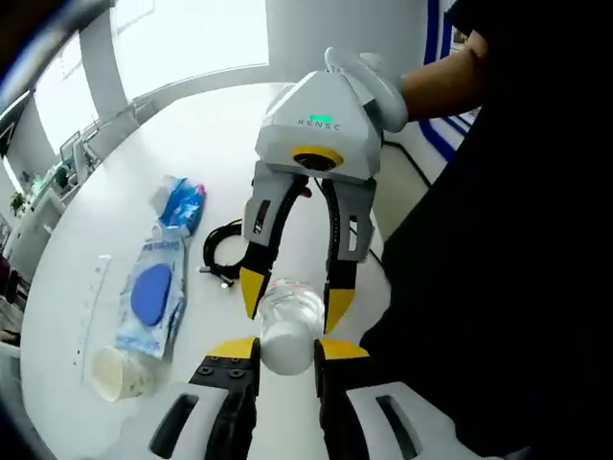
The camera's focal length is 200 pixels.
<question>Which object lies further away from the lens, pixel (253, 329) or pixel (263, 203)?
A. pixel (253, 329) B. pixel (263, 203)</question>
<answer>A</answer>
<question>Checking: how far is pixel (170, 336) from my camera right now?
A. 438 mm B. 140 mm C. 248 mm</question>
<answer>C</answer>
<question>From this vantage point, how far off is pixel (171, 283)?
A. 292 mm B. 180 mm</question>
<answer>A</answer>
